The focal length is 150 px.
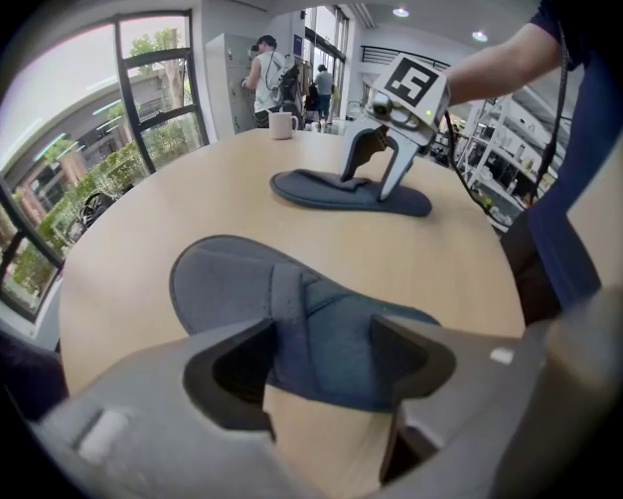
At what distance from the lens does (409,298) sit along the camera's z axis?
0.393ft

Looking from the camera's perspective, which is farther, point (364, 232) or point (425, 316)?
point (364, 232)

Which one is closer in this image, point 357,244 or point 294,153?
point 357,244

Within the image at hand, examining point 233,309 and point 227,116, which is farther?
point 227,116

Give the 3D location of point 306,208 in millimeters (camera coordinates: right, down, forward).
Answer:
(-7, -56, 197)

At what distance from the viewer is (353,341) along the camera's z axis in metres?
0.088

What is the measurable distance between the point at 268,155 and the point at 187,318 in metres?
0.391

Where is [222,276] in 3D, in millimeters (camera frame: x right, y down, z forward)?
(-69, 21, 105)

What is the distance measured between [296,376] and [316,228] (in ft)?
0.467

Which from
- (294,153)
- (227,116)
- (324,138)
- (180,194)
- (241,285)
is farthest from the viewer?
(227,116)

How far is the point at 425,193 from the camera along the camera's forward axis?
246mm

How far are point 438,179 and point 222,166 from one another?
0.571 meters

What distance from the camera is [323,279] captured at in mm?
119

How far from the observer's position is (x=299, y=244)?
0.158m

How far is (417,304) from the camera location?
4.56 inches

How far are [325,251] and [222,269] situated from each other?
97mm

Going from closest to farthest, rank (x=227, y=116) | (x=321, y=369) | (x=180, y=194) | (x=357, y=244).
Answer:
(x=321, y=369)
(x=357, y=244)
(x=180, y=194)
(x=227, y=116)

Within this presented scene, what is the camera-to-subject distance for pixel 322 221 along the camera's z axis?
181 millimetres

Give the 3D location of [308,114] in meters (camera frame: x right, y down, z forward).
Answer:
(-0.079, -3.002, 2.621)

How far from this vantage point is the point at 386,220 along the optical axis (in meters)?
0.187

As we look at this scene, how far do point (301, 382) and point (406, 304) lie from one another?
105mm

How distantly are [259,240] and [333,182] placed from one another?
138 millimetres

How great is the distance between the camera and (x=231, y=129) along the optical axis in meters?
1.399
